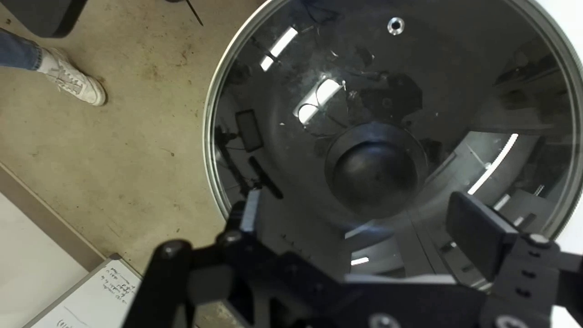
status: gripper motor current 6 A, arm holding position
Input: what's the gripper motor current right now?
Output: the gripper motor current is 6 A.
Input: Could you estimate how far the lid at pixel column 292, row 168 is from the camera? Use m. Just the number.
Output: 0.345
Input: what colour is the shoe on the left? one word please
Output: white
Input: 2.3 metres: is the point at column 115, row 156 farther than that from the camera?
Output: no
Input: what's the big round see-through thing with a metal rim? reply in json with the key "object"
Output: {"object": "glass lid"}
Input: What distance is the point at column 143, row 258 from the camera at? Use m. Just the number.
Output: 1.591
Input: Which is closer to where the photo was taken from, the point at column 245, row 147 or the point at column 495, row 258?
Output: point at column 495, row 258
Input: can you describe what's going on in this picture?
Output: a black gripper is held over a round, shiny glass lid with a metal rim, and lights are reflecting off the glass. to the left there's a tan, stained floor with someone's foot at the edge. a whiteboard with handwriting on it is partly visible in the bottom left corner.
